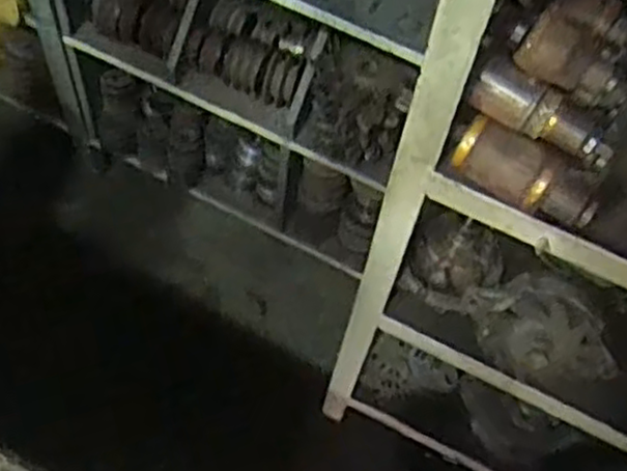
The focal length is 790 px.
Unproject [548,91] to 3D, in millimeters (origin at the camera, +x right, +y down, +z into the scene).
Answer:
(205, -125, 690)

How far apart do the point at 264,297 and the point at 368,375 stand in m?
0.37

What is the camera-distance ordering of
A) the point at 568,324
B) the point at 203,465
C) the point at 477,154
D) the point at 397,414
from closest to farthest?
the point at 477,154, the point at 568,324, the point at 397,414, the point at 203,465

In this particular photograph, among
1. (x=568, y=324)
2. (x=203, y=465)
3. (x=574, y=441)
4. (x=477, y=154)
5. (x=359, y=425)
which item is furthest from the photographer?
(x=203, y=465)

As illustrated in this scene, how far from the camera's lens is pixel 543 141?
716 millimetres

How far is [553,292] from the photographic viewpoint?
3.063 ft

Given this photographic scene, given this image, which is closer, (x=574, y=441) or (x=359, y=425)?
(x=574, y=441)

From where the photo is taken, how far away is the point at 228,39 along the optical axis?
121.8 cm

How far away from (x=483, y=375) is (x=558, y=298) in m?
0.17

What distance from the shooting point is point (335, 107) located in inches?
42.56

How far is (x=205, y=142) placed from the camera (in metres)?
1.44

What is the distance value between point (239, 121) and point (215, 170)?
237 millimetres

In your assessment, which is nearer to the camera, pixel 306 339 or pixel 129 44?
pixel 129 44

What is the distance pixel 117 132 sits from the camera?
1.47 metres

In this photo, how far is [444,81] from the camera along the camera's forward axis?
64.3 centimetres

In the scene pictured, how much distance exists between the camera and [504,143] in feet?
2.39

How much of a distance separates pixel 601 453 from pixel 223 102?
31.31 inches

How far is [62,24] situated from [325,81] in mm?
476

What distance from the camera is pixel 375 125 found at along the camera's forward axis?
1.09 meters

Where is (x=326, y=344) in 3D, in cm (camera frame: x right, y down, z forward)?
(2.6, 21.3, 154.0)

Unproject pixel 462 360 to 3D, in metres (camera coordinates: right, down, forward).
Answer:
(0.195, 0.163, 1.036)

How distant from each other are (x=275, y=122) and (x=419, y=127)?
0.55 m

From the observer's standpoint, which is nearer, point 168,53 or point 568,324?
point 568,324
